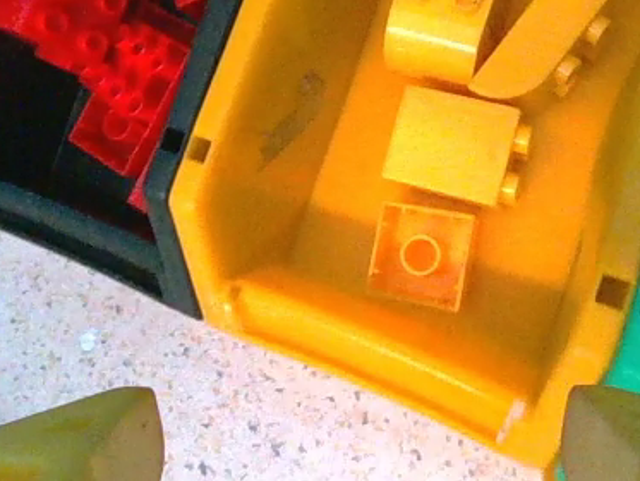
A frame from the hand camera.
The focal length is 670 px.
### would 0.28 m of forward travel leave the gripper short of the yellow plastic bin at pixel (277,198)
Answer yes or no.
No.

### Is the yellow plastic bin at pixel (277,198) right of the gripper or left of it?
Left.

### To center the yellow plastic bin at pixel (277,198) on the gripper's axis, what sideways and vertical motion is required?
0.027 m left / 0.038 m down.

